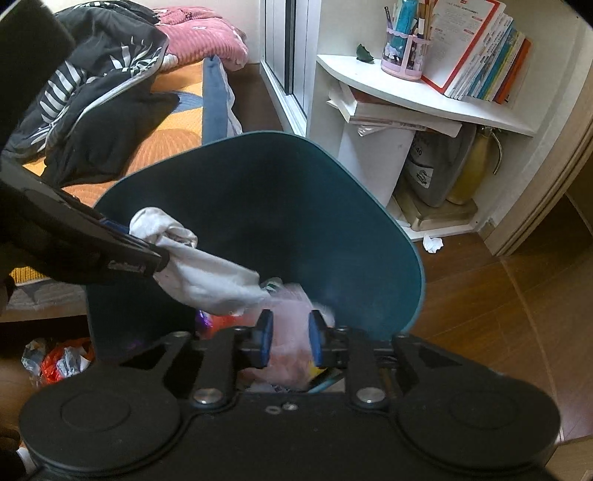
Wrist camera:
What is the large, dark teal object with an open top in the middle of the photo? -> It is a bin with some rubbish inside.
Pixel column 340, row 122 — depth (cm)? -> 66.3 centimeters
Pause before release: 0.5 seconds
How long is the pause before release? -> The pause before release is 0.5 seconds.
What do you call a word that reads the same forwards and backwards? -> A palindrome
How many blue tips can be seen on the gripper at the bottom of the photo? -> There are two blue tips.
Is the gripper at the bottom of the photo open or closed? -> The gripper is open, with a gap between its two jaws.
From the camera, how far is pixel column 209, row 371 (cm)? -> 6.7 centimeters
